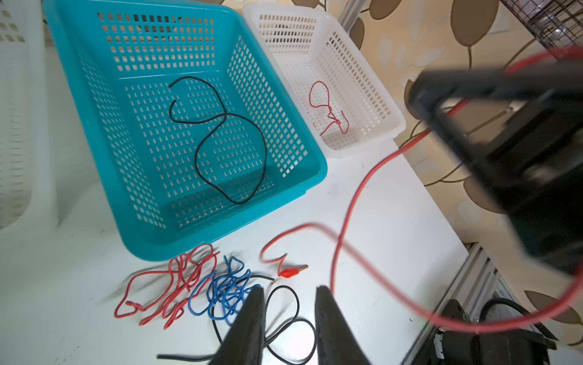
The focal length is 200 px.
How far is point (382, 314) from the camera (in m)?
0.366
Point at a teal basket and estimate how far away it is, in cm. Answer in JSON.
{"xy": [128, 47], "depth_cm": 32.6}
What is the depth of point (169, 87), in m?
0.375
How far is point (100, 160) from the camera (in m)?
0.202
